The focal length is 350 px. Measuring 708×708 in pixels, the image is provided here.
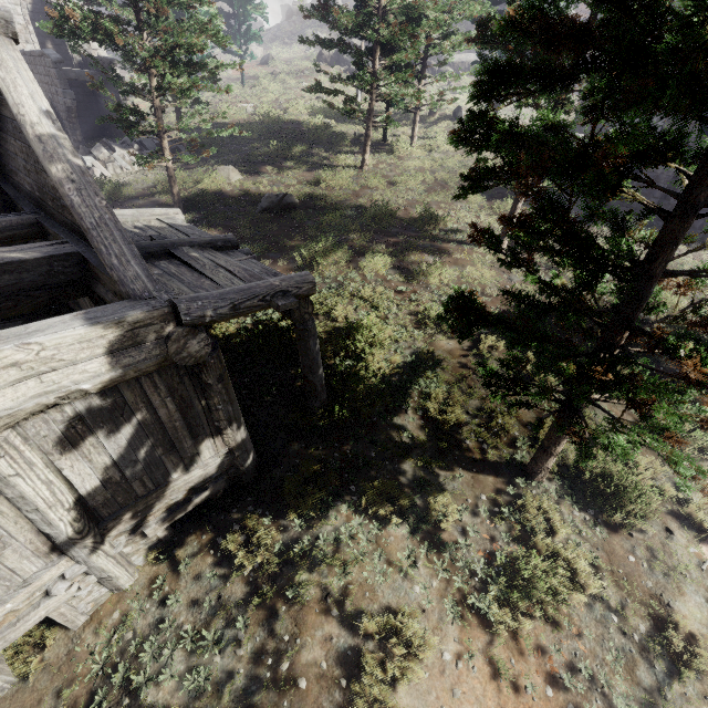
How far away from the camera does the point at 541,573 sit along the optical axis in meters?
5.98

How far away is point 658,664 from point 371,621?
4.39 metres

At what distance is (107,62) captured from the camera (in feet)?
69.3

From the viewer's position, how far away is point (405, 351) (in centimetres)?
985

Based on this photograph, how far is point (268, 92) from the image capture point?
108ft

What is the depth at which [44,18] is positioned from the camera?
25047mm

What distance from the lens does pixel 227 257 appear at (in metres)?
6.48

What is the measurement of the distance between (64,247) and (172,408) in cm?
300

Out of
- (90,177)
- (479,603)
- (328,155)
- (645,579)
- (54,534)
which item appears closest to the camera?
(54,534)

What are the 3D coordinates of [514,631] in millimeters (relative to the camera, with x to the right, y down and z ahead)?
(2510, 4321, 5520)

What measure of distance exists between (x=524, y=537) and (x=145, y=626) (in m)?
6.47

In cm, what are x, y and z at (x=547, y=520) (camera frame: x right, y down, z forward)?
(369, 318, 677)

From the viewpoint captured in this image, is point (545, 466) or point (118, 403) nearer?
point (118, 403)

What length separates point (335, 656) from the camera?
4.96 metres

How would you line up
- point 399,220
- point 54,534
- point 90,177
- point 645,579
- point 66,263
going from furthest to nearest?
1. point 399,220
2. point 645,579
3. point 66,263
4. point 90,177
5. point 54,534

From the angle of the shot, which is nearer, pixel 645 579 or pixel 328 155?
pixel 645 579

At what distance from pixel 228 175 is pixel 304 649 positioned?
19020 mm

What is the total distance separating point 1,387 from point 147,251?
3157 millimetres

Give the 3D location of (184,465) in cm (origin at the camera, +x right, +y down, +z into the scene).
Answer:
(-272, 178, 566)

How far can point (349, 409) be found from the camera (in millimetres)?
8258

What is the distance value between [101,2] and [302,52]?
46610mm

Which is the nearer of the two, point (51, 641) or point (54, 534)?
point (54, 534)

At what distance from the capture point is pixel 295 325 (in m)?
6.53
